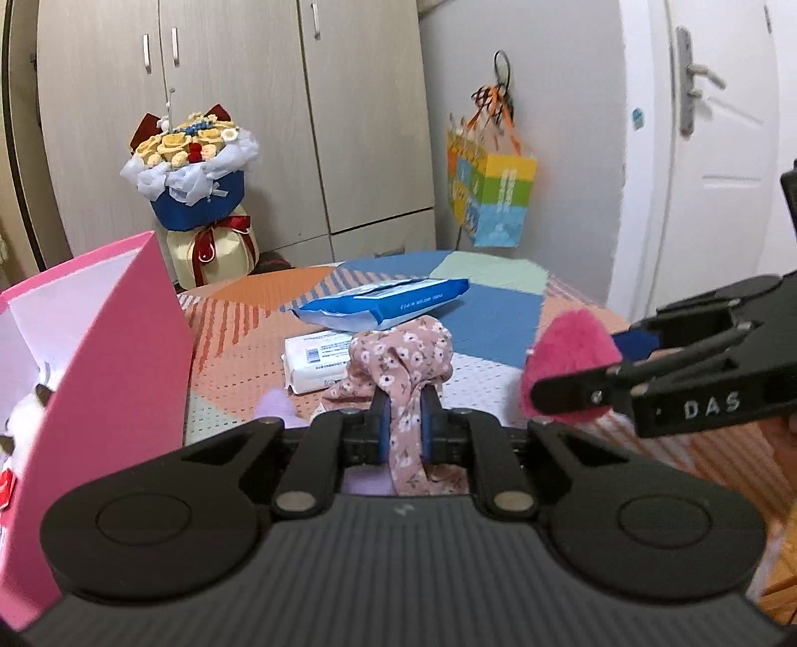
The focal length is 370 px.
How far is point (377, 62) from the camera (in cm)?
83.8
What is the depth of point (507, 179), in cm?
65.4
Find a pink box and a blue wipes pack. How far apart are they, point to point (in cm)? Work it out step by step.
Pink box: pixel (103, 317), depth ≈ 13.9 cm
Blue wipes pack: pixel (377, 306), depth ≈ 23.6 cm
Difference across the image ≈ 13.1 cm
Depth difference = 23.6 - 13.9 = 9.7 cm
Total distance = √(difference across the image² + depth difference²) = √(13.1² + 9.7²) = 16.3 cm
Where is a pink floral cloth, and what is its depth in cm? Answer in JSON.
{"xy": [405, 358], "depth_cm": 14.8}
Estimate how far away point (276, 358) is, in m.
0.282
